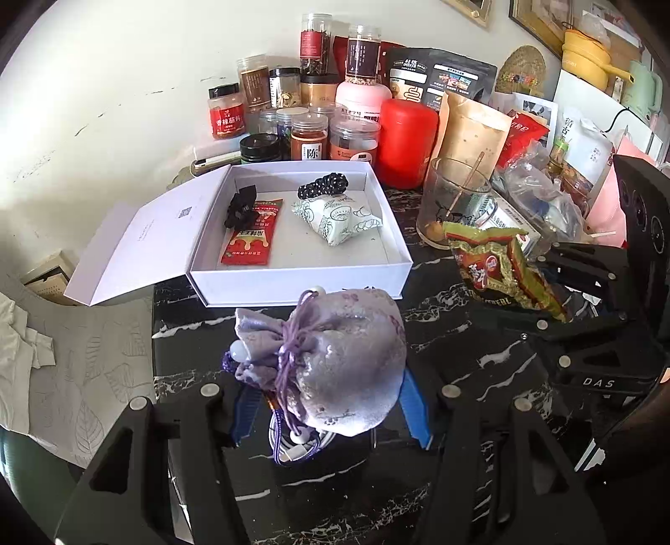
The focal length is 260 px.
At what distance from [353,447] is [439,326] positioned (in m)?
0.16

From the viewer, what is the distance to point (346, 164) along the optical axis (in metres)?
0.40

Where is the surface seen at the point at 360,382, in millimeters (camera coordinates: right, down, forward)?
(10, 39, 83)

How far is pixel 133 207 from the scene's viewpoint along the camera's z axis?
39.1 cm

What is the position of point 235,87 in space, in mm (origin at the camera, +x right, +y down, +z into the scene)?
(-183, -346, 376)

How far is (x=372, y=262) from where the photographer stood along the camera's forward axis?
32.5cm

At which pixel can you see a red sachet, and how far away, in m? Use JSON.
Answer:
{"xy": [250, 235], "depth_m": 0.331}

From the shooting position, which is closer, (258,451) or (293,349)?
(293,349)

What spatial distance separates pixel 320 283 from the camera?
0.844ft

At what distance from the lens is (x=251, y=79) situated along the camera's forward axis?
0.37 meters

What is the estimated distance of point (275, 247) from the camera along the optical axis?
33.2 centimetres

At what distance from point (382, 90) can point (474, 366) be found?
46.7cm

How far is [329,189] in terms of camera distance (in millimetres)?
326

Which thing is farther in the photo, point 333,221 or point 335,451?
point 333,221

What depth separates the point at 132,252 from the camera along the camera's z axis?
28.8cm

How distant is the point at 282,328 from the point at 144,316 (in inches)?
27.03

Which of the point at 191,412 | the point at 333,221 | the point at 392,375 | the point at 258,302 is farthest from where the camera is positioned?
the point at 333,221

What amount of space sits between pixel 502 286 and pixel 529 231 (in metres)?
0.27
